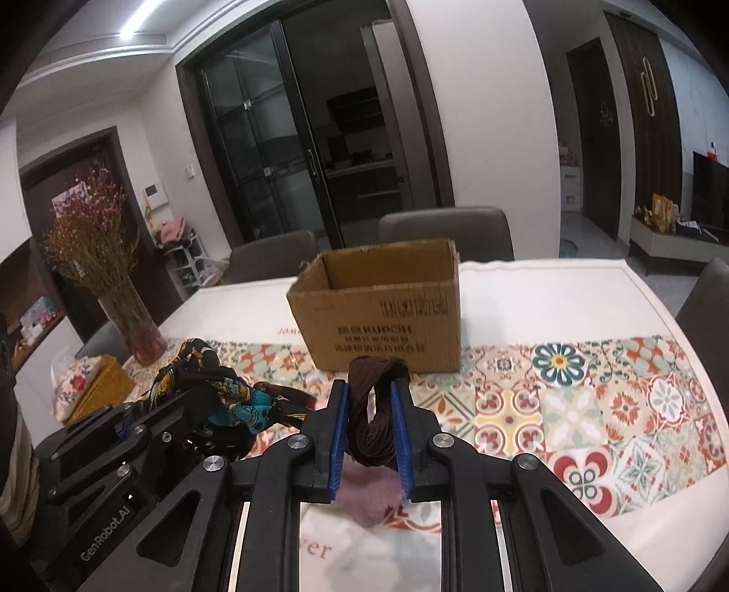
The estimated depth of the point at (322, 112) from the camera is 290 centimetres.
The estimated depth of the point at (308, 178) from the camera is 155 centimetres.
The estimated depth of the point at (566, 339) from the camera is 38 centimetres.
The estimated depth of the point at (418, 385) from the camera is 39 centimetres.
